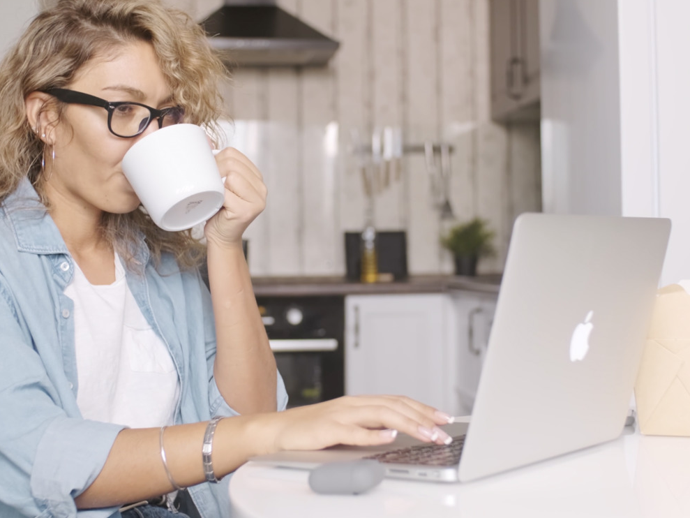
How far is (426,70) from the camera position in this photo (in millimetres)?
3709

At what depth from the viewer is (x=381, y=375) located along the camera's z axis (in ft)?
10.1

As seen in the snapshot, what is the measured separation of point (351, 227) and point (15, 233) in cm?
271

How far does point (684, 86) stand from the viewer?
1740 mm

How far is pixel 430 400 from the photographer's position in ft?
10.2

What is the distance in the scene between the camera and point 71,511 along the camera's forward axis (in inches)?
30.4

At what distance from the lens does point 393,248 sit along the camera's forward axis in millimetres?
3582

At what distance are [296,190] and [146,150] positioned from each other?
2.70m

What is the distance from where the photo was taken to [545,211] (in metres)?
2.58

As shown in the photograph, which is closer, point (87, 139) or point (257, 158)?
point (87, 139)

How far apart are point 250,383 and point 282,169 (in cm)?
256

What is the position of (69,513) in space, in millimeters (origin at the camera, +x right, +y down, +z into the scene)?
(-252, 233, 773)

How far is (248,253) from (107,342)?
99.9 inches

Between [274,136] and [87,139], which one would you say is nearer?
[87,139]

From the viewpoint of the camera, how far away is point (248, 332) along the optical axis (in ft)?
3.75

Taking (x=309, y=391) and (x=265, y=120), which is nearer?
(x=309, y=391)

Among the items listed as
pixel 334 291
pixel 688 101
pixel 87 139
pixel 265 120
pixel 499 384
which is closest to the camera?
pixel 499 384

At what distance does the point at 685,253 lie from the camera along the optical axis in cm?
173

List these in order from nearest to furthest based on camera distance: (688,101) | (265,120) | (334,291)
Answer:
(688,101) < (334,291) < (265,120)

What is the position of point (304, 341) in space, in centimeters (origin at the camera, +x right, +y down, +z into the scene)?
(-14, 29, 302)

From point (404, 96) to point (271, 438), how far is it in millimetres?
3041

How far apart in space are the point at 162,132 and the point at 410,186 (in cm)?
279

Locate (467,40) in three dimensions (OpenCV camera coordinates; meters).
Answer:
(0.53, -0.95, 3.73)
